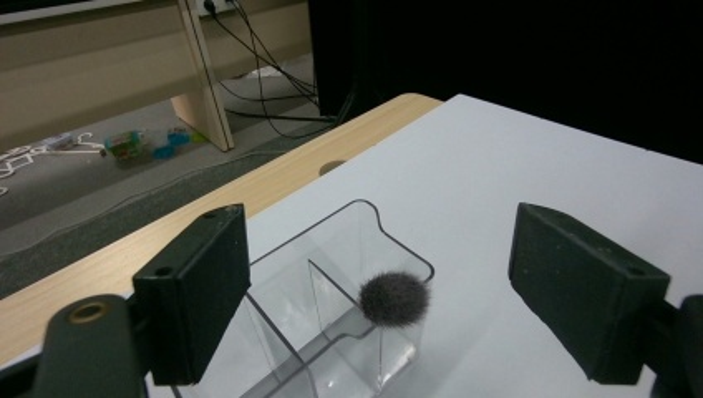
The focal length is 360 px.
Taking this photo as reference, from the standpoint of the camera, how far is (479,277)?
0.961 ft

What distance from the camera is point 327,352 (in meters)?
0.147

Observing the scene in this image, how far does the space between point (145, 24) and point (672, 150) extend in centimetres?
157.1

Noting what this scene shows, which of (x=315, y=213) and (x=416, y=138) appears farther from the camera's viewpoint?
(x=416, y=138)

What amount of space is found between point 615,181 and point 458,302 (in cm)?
24.4

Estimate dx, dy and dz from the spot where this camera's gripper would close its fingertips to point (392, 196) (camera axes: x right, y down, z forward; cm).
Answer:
(3.3, -1.0, 26.5)

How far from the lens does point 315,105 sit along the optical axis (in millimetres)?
2036

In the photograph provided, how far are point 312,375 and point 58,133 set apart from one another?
4.928 ft

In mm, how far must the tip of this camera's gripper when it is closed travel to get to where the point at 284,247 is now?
92

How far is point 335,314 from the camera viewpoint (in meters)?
0.211

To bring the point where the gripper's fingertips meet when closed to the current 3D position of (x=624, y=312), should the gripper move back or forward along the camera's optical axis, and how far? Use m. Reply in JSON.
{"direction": "back", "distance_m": 0.049}

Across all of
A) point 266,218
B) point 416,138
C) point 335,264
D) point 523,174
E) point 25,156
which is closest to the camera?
point 335,264

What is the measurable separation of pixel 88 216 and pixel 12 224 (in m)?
0.282

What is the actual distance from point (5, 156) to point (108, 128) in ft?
1.542

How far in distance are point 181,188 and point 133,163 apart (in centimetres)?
36.7

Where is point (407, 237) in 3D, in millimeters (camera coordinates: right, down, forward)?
(51, 36, 331)

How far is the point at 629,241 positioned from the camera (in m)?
0.315

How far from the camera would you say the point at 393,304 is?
0.425ft

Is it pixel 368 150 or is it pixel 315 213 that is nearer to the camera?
pixel 315 213

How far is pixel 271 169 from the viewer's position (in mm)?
462

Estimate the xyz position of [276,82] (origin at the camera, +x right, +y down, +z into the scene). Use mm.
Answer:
(-491, -763, 2339)

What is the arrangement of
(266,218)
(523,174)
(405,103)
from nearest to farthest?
(266,218)
(523,174)
(405,103)

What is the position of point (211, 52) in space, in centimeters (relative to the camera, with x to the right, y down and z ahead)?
(-56.9, -59.7, 145.4)

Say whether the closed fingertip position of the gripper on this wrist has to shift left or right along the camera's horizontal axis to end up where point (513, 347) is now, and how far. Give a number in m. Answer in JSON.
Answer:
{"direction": "right", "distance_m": 0.102}

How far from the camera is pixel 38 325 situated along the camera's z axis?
298mm

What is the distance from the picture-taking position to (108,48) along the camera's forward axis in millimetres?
1215

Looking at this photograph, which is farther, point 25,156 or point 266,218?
point 25,156
